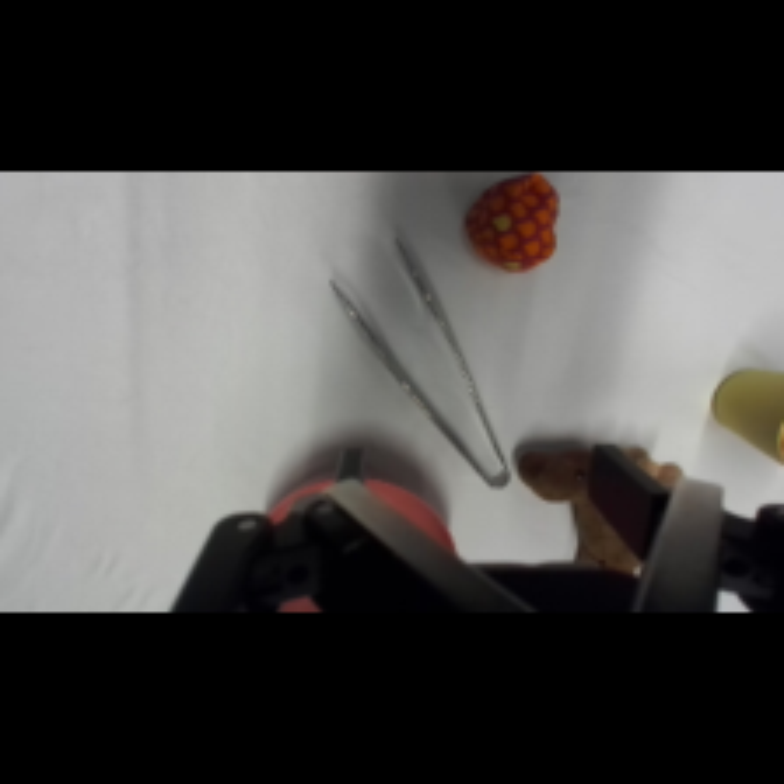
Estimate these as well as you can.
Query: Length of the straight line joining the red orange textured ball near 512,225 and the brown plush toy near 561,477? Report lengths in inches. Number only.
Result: 8.0
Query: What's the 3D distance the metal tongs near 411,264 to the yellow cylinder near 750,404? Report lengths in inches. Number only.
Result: 12.0
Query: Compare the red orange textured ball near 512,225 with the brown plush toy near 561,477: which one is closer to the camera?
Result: red orange textured ball
